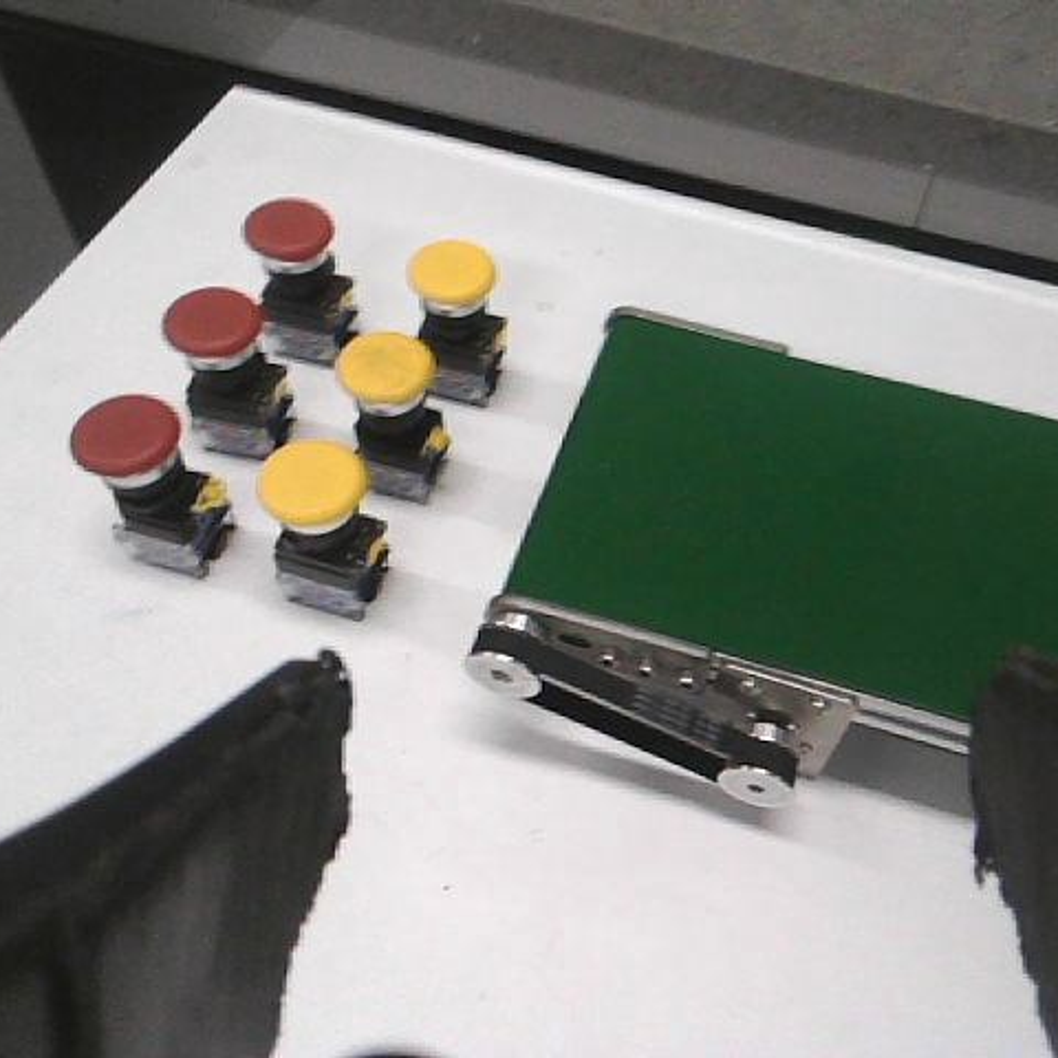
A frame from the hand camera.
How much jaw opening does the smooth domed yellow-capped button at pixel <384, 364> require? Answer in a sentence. The real width of the smooth domed yellow-capped button at pixel <384, 364> is roughly 3.8 centimetres.
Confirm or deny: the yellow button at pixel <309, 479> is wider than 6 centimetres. no
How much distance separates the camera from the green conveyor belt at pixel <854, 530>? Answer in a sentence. The green conveyor belt at pixel <854, 530> lies at roughly 40.9 centimetres from the camera.
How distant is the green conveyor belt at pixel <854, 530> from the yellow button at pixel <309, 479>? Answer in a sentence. Between the yellow button at pixel <309, 479> and the green conveyor belt at pixel <854, 530>, the distance is 20.1 centimetres.
